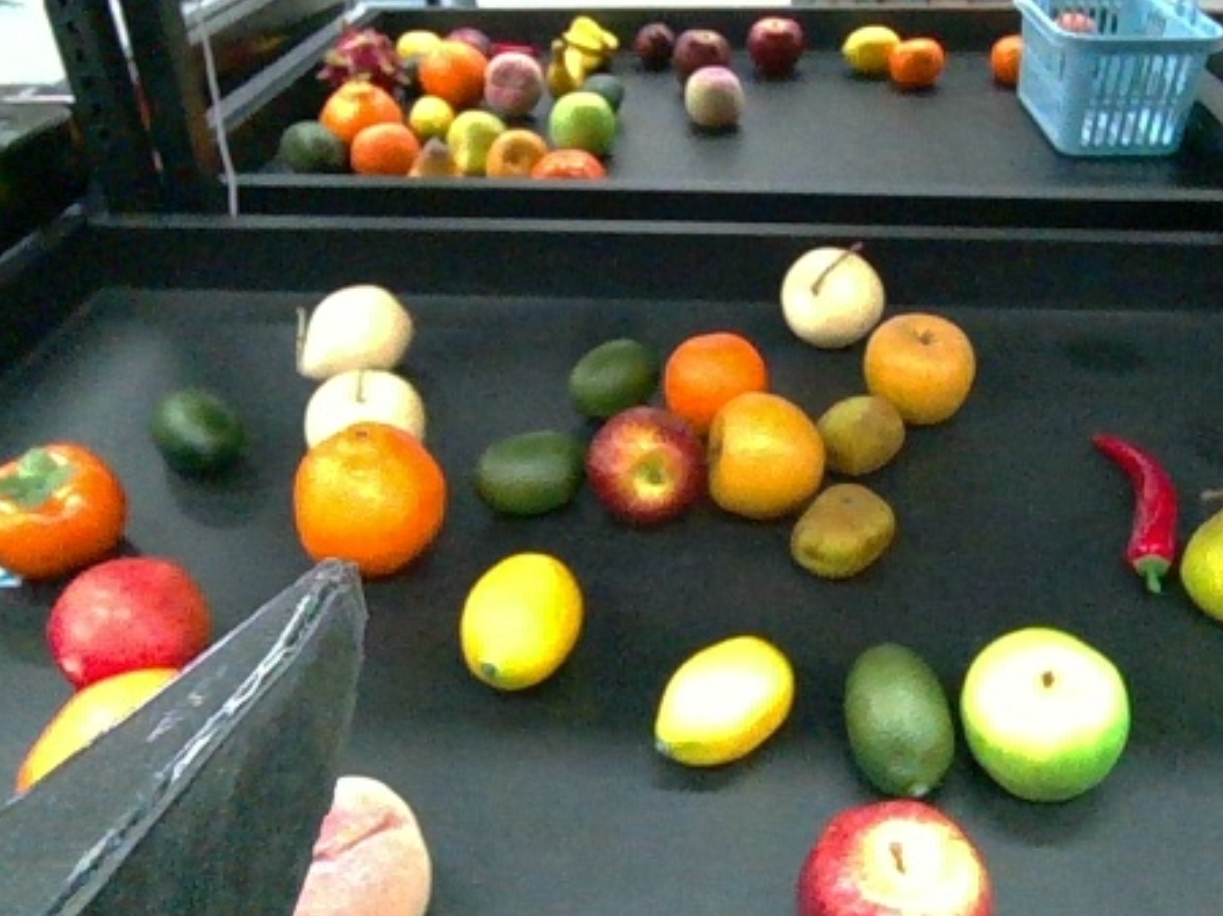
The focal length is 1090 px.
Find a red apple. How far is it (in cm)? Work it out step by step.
Position in the image: (892, 901)
Edges: (797, 899), (990, 899)
Size in pixels = 990 − 797 = 193 px
Physical size ≈ 8.3 cm
Depth = focal length × physical size ÷ size in pixels = 1090 × 8.3 ÷ 193 = 46.9 cm
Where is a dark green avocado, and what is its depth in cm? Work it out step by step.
Position in the image: (898, 716)
Edges: (843, 720), (955, 720)
Size in pixels = 955 − 843 = 112 px
Physical size ≈ 5.8 cm
Depth = focal length × physical size ÷ size in pixels = 1090 × 5.8 ÷ 112 = 56.4 cm
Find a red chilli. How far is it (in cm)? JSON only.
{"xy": [1145, 498], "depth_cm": 73.9}
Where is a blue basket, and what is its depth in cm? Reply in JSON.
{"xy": [1115, 47], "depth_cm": 134.0}
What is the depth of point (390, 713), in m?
0.613
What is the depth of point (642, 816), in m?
0.556
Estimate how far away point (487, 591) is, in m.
0.618
